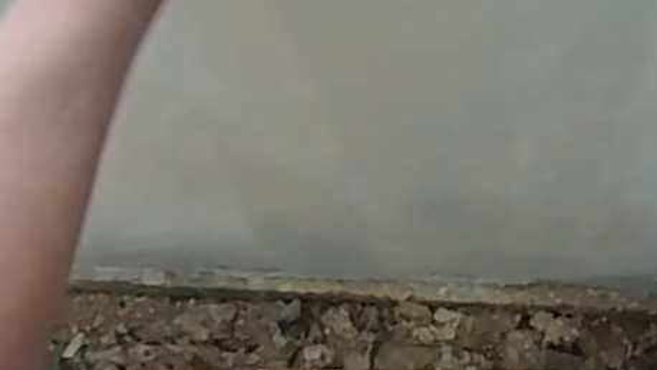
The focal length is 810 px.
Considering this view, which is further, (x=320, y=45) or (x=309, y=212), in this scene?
(x=309, y=212)

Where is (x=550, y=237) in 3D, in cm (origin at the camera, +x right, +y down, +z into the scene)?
(35.6, 8.5, 125.9)

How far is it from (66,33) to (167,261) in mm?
1354

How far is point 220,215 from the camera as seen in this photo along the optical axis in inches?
55.01

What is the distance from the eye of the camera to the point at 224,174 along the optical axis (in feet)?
4.006

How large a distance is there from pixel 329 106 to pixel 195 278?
2.971 ft

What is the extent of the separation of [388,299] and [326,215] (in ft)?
1.458

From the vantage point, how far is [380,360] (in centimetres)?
168.4

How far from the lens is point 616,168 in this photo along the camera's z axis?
105.2cm

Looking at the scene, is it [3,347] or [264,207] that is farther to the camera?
[264,207]

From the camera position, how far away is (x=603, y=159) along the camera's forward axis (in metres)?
1.026

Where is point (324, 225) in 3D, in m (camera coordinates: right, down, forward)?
(-0.002, 0.070, 1.398)

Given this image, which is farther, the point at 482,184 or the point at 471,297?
the point at 471,297

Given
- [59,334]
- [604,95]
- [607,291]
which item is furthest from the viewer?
[59,334]

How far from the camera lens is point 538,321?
1.625m

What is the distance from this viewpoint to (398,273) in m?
1.646

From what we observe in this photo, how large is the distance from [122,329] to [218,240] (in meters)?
0.446

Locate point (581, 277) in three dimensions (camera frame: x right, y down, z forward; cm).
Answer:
(51.4, 19.0, 158.1)

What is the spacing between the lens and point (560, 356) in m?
1.619

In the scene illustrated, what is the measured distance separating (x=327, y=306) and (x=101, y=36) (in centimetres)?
138.0

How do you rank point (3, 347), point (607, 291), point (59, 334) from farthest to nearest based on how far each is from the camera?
point (59, 334)
point (607, 291)
point (3, 347)

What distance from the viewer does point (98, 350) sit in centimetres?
183.9

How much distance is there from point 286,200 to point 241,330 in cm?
60.5
